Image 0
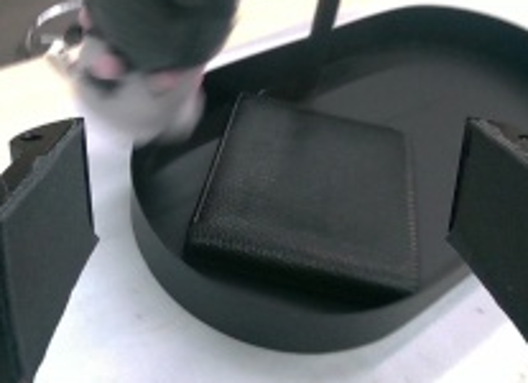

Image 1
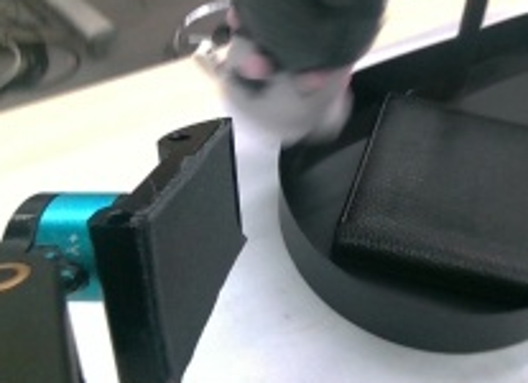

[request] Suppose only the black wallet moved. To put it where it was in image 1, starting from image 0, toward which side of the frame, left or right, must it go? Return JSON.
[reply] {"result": "right"}
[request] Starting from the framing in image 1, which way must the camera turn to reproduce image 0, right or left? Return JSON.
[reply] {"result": "right"}
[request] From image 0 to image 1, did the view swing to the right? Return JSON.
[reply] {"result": "no"}
